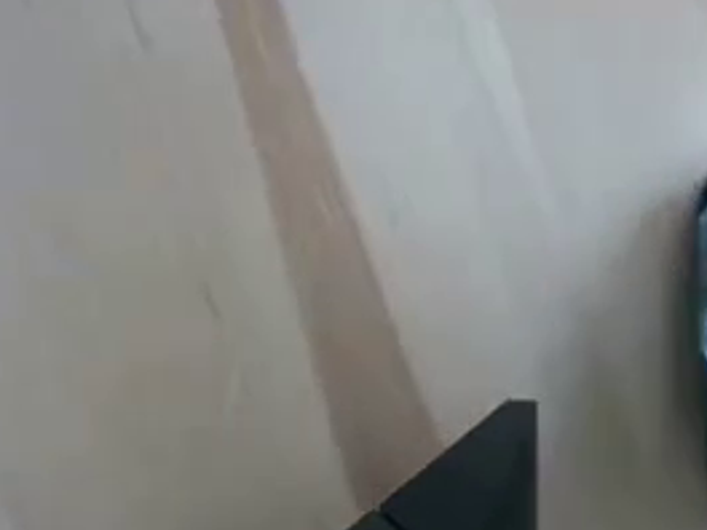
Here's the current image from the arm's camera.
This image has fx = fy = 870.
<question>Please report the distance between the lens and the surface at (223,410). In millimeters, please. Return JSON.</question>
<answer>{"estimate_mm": 111}</answer>
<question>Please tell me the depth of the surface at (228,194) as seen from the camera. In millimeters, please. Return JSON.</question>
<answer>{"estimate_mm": 121}</answer>
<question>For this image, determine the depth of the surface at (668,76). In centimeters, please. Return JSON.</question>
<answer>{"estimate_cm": 15.0}</answer>
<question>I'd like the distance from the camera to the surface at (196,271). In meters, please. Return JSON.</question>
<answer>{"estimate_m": 0.116}</answer>
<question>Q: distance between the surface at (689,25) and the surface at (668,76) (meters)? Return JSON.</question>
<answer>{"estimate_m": 0.014}</answer>
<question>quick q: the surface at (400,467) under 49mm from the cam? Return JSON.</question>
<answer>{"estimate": false}</answer>
